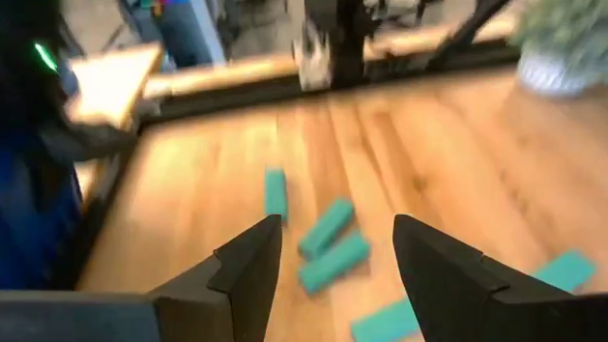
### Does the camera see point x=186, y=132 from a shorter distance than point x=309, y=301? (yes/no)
No

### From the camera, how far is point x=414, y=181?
Somewhere near 37.3 centimetres.

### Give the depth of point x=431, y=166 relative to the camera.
It's 38.5 centimetres away.

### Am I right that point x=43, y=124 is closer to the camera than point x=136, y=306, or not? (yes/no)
No

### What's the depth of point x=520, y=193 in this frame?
Looks like 34.0 centimetres.

